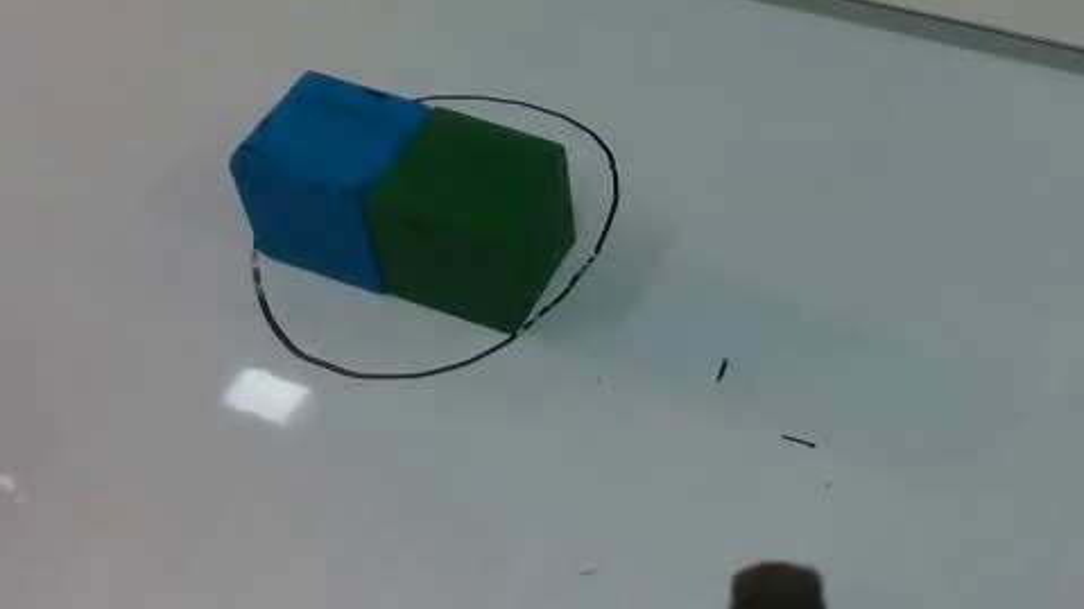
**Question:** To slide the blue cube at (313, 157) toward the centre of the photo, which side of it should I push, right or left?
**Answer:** Left.

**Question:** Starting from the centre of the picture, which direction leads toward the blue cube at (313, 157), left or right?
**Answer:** Left.

